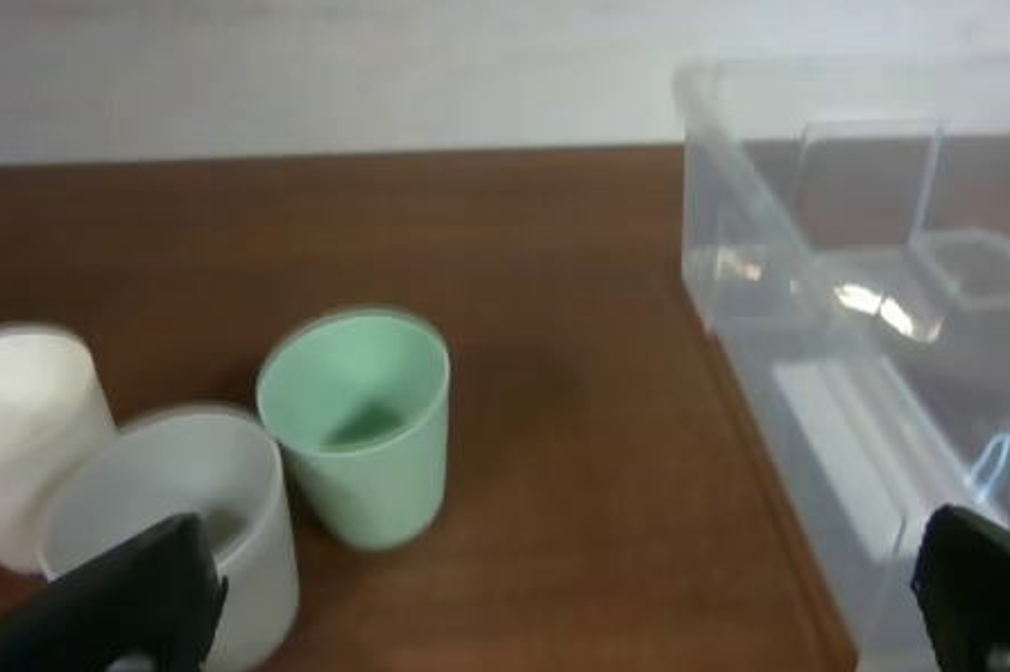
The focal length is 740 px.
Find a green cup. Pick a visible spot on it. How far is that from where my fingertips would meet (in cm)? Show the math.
Where the fingertips would meet: pixel (569, 552), depth ≈ 9.5 cm
Green cup: pixel (354, 381), depth ≈ 34.1 cm
Forward = object depth − fingertip depth = 34.1 − 9.5 = 24.6 cm
Right of the fingertips ≈ -10.2 cm
Down from the fingertips ≈ 0.8 cm
Straight-line distance = √(forward² + right² + down²) = √(24.6² + (-10.2)² + 0.8²) = 26.6 cm
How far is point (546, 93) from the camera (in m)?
0.616
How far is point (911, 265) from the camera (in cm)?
51.0
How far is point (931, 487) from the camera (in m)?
0.202
